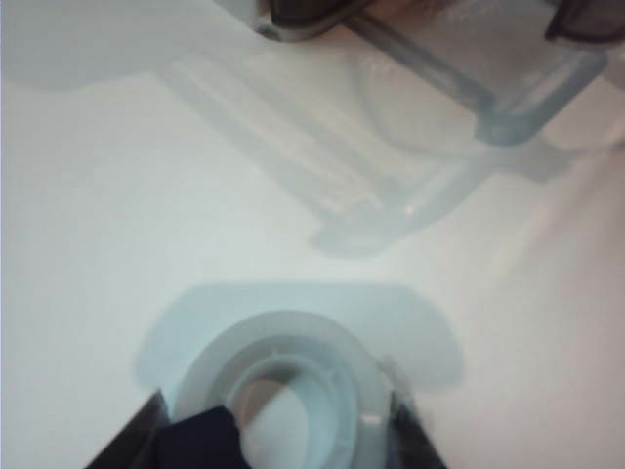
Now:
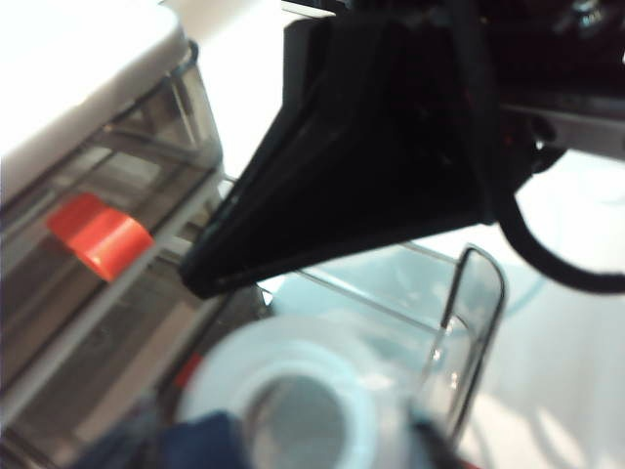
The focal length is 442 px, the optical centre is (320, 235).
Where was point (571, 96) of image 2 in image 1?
moved
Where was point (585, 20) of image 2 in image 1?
moved
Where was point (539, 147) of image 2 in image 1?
moved
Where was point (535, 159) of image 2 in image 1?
moved
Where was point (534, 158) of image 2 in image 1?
moved
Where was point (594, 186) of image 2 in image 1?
out of view
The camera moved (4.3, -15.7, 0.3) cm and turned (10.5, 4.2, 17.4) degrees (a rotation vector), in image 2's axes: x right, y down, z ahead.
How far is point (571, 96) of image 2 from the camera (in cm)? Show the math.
In image 1: it moved, so can't triangulate
Depth by eye ≈ 9.3 cm
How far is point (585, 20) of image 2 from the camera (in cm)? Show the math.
In image 1: it moved, so can't triangulate
Depth by eye ≈ 8.8 cm
